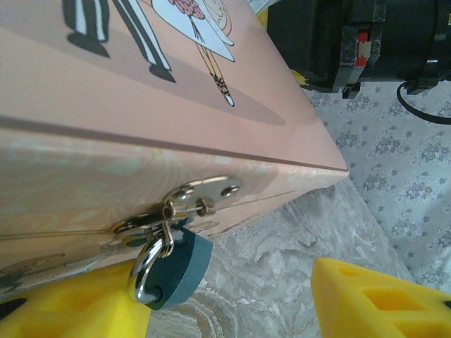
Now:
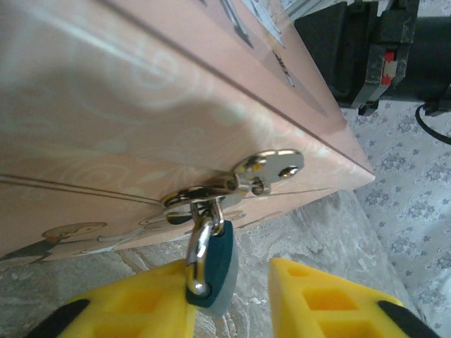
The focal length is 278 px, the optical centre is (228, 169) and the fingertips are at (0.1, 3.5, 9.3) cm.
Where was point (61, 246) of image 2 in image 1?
[28, 276]
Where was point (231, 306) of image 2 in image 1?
[217, 310]
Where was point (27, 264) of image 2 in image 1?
[2, 294]
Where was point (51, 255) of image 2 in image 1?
[21, 284]
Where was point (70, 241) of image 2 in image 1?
[35, 271]
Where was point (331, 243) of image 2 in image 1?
[326, 234]
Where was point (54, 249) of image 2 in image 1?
[22, 279]
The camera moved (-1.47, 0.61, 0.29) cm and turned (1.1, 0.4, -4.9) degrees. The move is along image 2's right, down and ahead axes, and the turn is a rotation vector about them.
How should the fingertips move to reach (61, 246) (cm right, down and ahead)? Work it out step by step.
Same point in image 1: (28, 276)
Lens distortion: small
Without the rotation = (28, 276) rotated by (-1.1, -0.4, 4.9) degrees = (15, 265)
Shift in x = 15 − 61 = -46 px
Pixels from centre = 15 − 228 = -213 px
Depth = (focal length × move right − pixels from centre × move ahead) / shift = (278 × (-1.47) − (-213) × 0.29) / (-46) = (-408.66 − (-61.77)) / (-46) = -346.89 / (-46) = 7.5 cm
Right of the camera = (x − centre x) × depth / focal length = (61 − 228) × 7.5 / 278 = -4.5 cm
Down from the camera = (y − centre y) × depth / focal length = (246 − 169) × 7.5 / 278 = 2.1 cm
From the fingertips = (right, down, depth) − fingertips = (-4.5, 2.1, 7.5) − (0.1, 3.5, 9.3) = (-4.6, -1.4, -1.8) cm
Between the fingers? no
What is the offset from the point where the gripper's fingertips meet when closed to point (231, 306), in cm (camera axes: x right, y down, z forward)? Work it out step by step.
Same point in image 1: (217, 310)
Lens distortion: small
Without the rotation = (217, 310) rotated by (-1.1, -0.4, 4.9) degrees = (203, 315)
Shift in x = 203 − 231 = -28 px
Pixels from centre = 203 − 228 = -25 px
Depth = (focal length × move right − pixels from centre × move ahead) / shift = (278 × (-1.47) − (-25) × 0.29) / (-28) = (-408.66 − (-7.25)) / (-28) = -401.41 / (-28) = 14.3 cm
Right of the camera = (x − centre x) × depth / focal length = (231 − 228) × 14.3 / 278 = 0.2 cm
Down from the camera = (y − centre y) × depth / focal length = (306 − 169) × 14.3 / 278 = 7.0 cm
From the fingertips = (right, down, depth) − fingertips = (0.2, 7.0, 14.3) − (0.1, 3.5, 9.3) = (0.1, 3.5, 5.0) cm
Between the fingers? no
